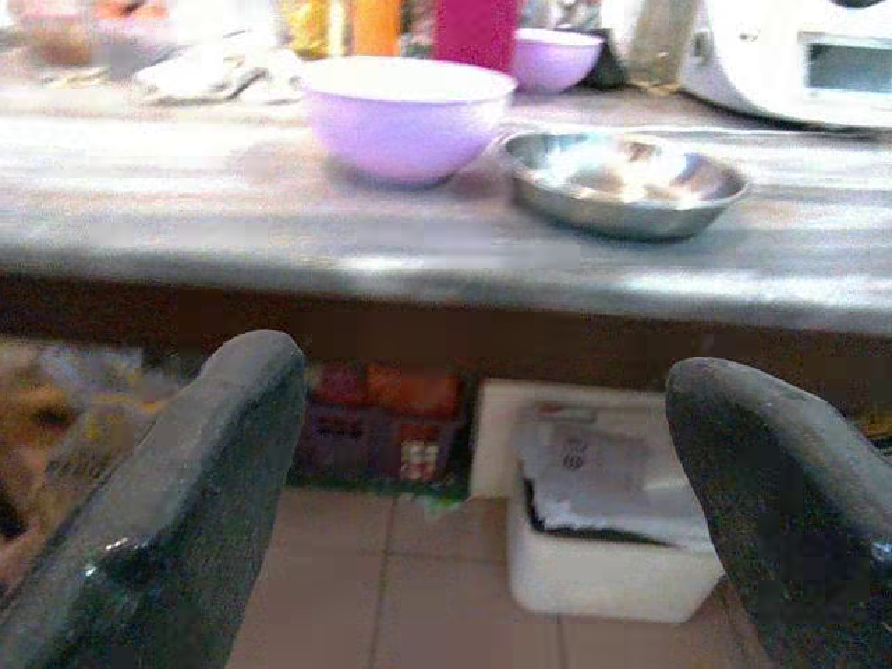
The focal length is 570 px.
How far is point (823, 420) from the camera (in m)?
0.07
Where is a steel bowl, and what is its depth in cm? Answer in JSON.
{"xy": [615, 184], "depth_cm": 38.7}
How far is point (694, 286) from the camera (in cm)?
28.4
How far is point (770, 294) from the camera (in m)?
0.28
